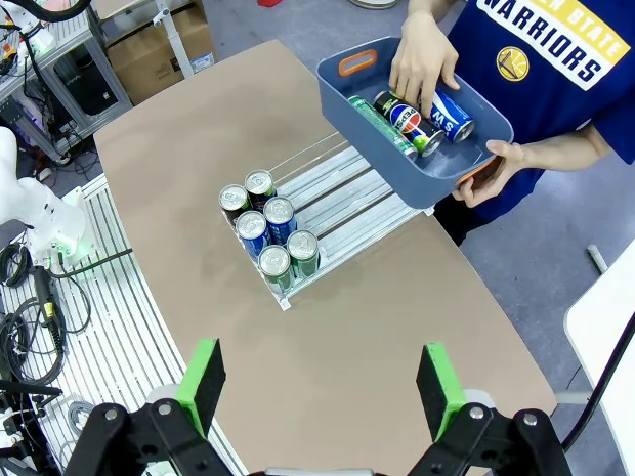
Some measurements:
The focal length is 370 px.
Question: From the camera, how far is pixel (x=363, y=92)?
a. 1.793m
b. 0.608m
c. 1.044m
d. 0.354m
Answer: b

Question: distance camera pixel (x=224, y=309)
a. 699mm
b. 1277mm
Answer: a

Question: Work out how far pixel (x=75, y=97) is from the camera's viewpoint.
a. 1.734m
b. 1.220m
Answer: a

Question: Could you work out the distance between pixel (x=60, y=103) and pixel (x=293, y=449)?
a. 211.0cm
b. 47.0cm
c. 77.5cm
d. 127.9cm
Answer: a

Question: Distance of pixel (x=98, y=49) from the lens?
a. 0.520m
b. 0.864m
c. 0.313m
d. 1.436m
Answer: d

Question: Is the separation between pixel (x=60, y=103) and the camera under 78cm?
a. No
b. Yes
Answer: a

